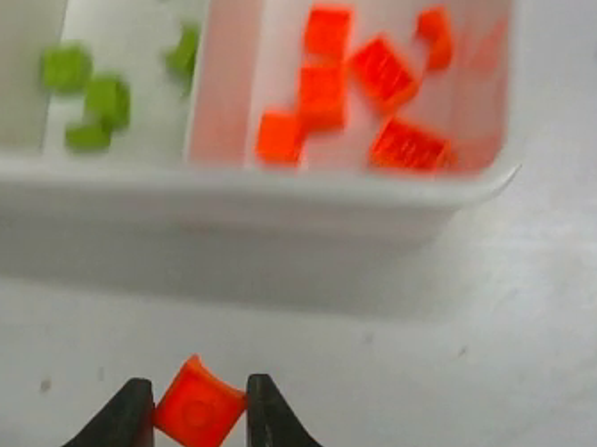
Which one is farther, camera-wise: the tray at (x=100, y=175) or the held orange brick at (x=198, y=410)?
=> tray
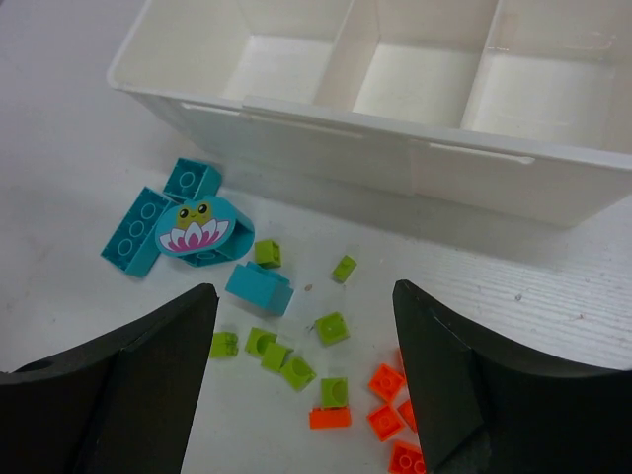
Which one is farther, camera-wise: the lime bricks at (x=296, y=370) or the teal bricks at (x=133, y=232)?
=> teal bricks
